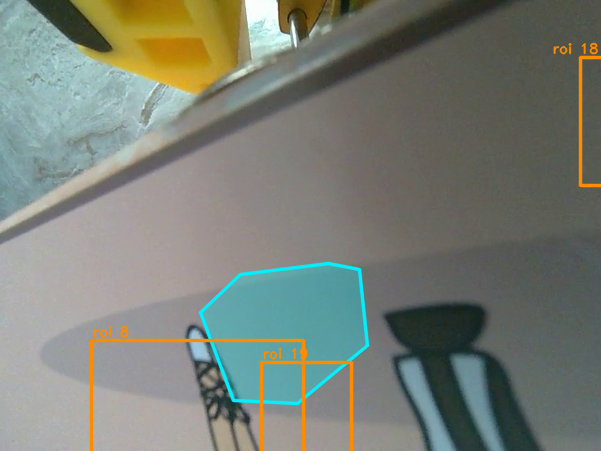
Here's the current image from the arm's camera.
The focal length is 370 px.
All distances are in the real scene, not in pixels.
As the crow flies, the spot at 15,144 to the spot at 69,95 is 67 millimetres.
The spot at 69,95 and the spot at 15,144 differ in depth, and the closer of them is the spot at 69,95.
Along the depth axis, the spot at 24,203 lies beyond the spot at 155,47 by 158 millimetres.
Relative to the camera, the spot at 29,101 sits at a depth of 197 millimetres.
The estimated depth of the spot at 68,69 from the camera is 174 millimetres.
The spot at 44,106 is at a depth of 191 millimetres.
